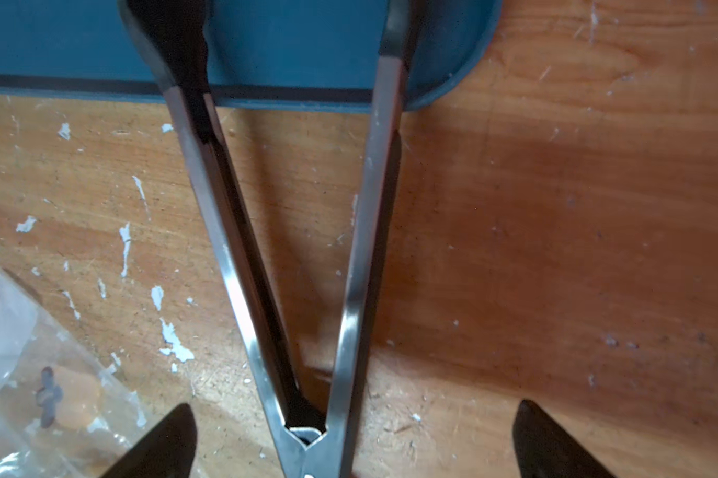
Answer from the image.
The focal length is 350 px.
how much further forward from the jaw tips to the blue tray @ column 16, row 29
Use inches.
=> 4.3 inches.
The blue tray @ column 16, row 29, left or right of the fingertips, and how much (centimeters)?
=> Something like 15.1 centimeters left.
